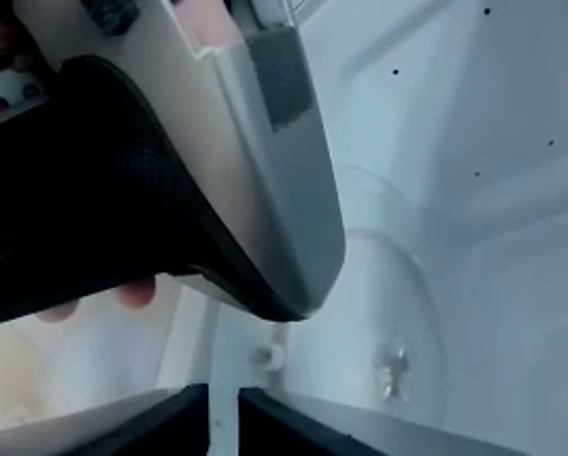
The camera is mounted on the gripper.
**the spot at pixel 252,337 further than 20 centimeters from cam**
No.

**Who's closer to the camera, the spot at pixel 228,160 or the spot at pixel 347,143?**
spot at pixel 228,160

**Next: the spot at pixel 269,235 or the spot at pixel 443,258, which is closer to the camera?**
spot at pixel 269,235

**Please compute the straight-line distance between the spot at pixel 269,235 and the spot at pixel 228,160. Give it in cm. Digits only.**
2.1

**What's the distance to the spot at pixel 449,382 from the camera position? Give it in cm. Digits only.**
24.3

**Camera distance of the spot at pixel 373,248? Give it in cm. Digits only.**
22.3

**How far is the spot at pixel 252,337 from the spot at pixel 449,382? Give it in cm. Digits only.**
20.0

